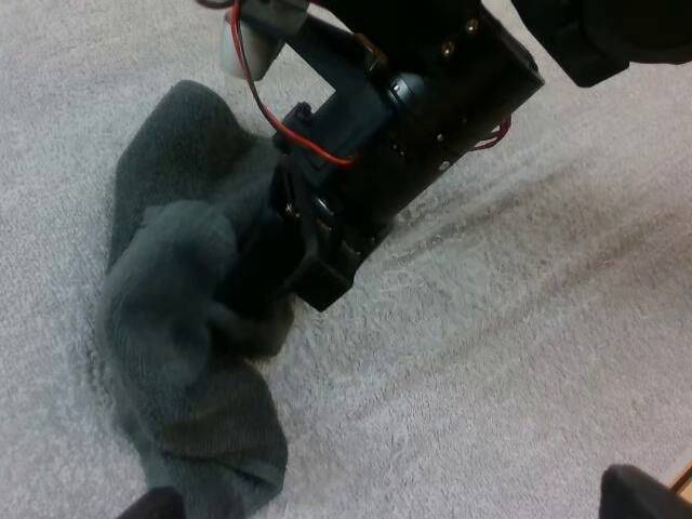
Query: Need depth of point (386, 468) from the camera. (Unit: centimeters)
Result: 38.4 centimeters
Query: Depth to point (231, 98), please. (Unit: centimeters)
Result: 44.9 centimeters
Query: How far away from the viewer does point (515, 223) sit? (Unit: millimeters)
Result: 455 millimeters
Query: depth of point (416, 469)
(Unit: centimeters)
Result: 38.9 centimeters
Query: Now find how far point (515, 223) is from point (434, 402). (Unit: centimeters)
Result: 13.9 centimeters
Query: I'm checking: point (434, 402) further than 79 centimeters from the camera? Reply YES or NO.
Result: NO
